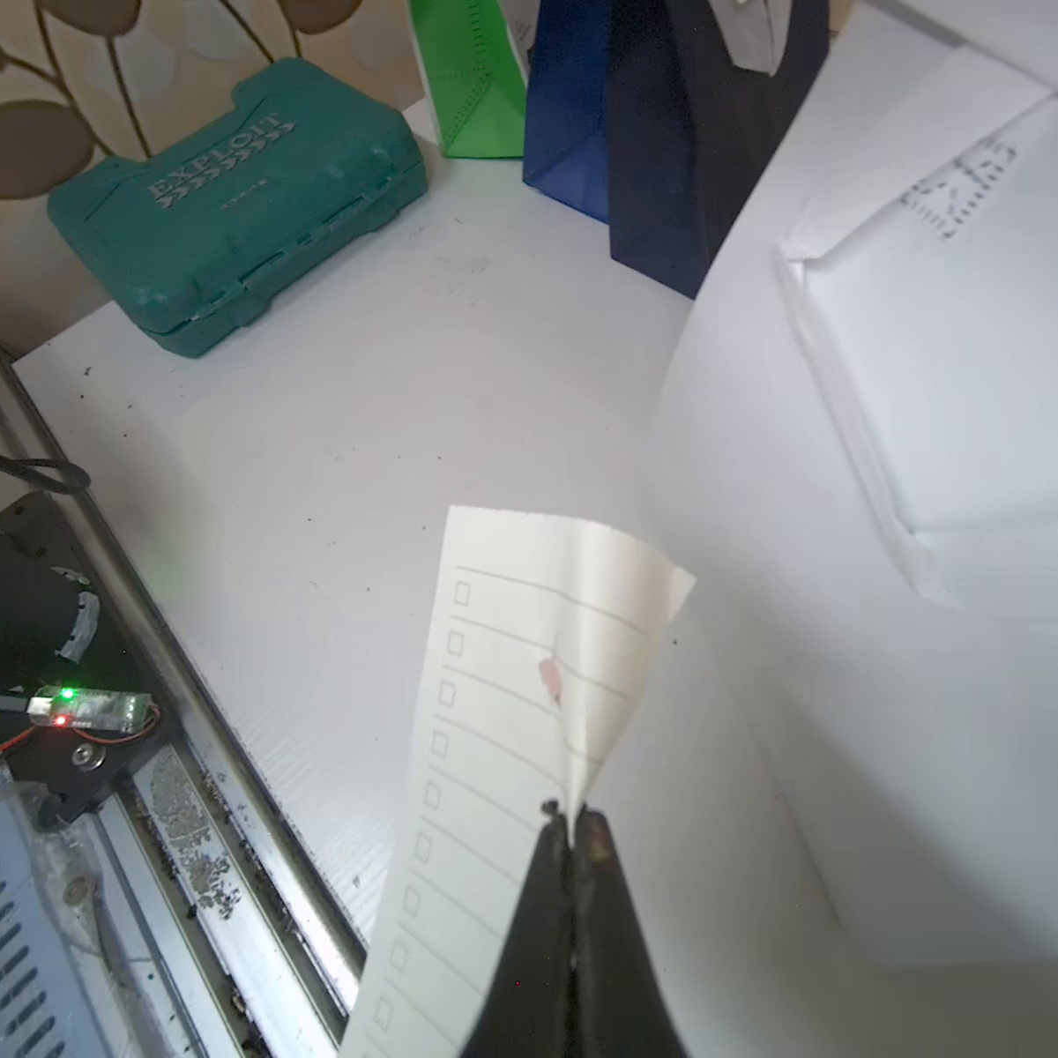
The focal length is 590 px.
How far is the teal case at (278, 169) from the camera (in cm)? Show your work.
Physical span: about 24.5 cm
Endpoints: (104, 288), (378, 102)
Span in pixels = sqrt((378 - 104)^2 + (288 - 102)^2) = 331 px
Distance from the camera = focal length * physical span / span in pixels = 590 * 24.5 / 331 = 43.7 cm
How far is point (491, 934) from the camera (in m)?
0.114
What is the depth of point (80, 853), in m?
0.281
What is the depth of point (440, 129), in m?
0.504
